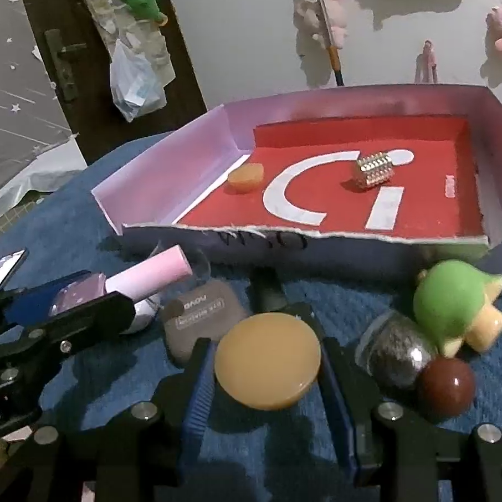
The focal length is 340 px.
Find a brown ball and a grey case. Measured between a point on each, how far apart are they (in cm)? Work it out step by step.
Brown ball: at (447, 385), depth ≈ 11.3 cm
Grey case: at (201, 314), depth ≈ 18.9 cm
Difference across the image ≈ 10.9 cm
Depth difference = 18.9 - 11.3 = 7.6 cm
Total distance = √(difference across the image² + depth difference²) = √(10.9² + 7.6²) = 13.3 cm
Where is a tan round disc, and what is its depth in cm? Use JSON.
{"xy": [267, 360], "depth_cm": 11.3}
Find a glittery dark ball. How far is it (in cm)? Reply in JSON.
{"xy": [400, 353], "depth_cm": 13.0}
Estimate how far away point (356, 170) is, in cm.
27.6
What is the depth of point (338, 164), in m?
0.329
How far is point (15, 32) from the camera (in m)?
0.565
